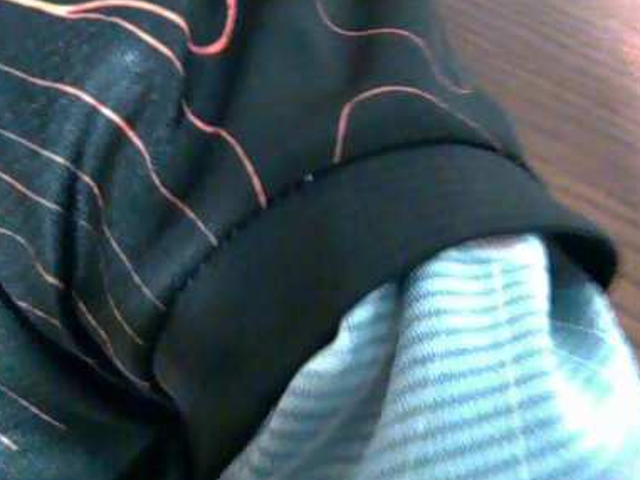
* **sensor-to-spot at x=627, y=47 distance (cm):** 23
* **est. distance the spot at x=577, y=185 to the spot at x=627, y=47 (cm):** 6
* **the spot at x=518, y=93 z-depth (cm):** 23
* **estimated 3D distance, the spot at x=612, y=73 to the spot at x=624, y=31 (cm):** 2
